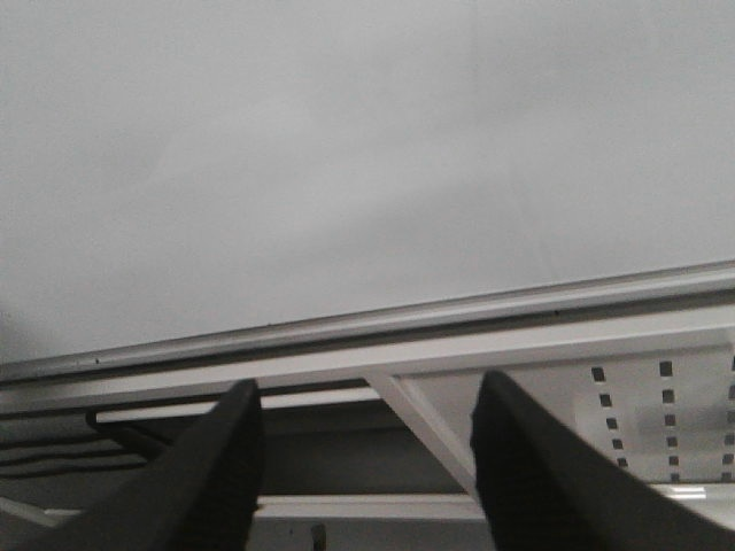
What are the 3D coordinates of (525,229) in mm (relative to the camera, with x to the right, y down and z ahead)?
(70, -16, 258)

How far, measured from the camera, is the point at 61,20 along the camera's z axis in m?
0.202

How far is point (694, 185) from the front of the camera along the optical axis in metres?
0.227

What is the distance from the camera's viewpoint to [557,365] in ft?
1.181

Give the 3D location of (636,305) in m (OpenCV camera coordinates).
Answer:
(0.146, 0.023, 0.312)

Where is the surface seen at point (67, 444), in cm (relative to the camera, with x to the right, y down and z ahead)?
(-31.3, 18.6, 58.2)

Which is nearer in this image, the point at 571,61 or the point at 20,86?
the point at 571,61

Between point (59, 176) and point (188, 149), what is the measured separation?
0.237 ft

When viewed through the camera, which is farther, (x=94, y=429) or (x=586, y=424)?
(x=94, y=429)

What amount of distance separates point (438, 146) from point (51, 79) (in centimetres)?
15.5

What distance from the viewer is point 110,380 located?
46.1cm

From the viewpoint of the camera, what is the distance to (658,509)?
67 millimetres

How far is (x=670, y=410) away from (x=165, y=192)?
35.3 cm

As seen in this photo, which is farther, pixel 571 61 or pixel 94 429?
pixel 94 429

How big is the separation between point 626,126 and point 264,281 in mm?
196

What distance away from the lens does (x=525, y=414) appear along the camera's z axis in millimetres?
92

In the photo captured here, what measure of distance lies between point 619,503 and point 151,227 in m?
0.267

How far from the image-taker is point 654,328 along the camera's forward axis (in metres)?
0.305

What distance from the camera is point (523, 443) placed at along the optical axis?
8.6 centimetres

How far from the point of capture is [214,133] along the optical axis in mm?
235

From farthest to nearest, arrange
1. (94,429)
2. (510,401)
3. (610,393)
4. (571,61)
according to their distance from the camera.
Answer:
(94,429) > (610,393) > (571,61) > (510,401)

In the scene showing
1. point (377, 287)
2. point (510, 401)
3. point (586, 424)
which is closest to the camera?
point (510, 401)

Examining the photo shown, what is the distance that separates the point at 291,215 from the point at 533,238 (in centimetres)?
11.5
